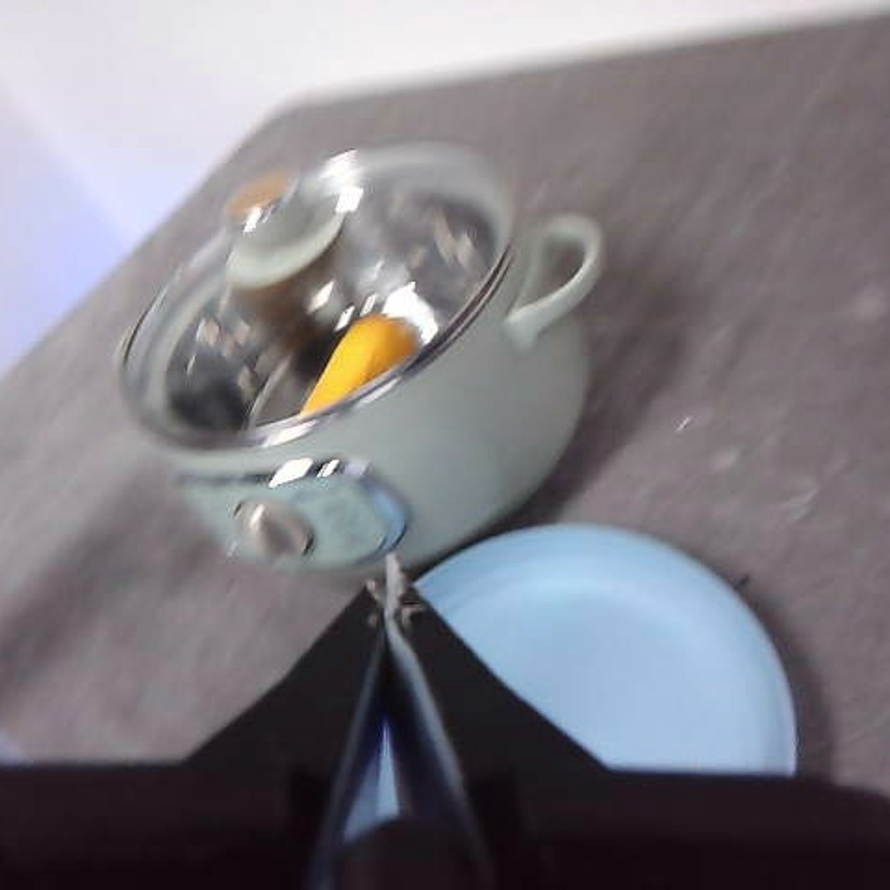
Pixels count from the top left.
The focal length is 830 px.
In the frame, the plate at (596, 649) relative to the yellow-orange corn at (356, 356) is on the right.
Toward the plate at (596, 649), the yellow-orange corn at (356, 356) must move in the image in this vertical direction: down.
